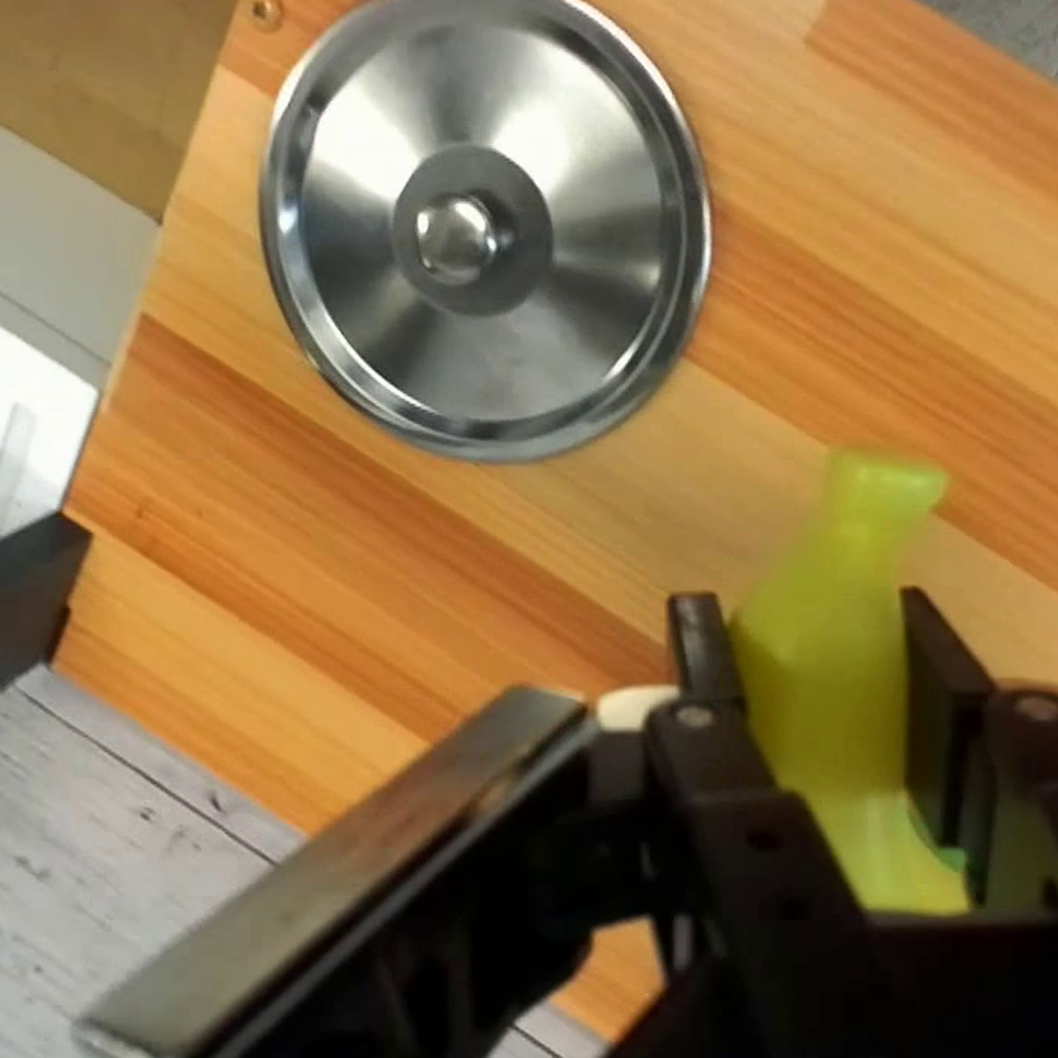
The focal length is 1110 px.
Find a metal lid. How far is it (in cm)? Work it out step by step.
Location: (480, 171)
Opposite edges: (262, 230), (707, 230)
Apparent span = 707 - 262 = 445 px
Actual span ≈ 9.8 cm
Distance = focal length · actual span / apparent span = 1110 · 9.8 / 445 = 24.4 cm
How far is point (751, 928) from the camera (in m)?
0.084
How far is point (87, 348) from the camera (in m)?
0.282
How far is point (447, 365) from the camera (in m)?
0.246
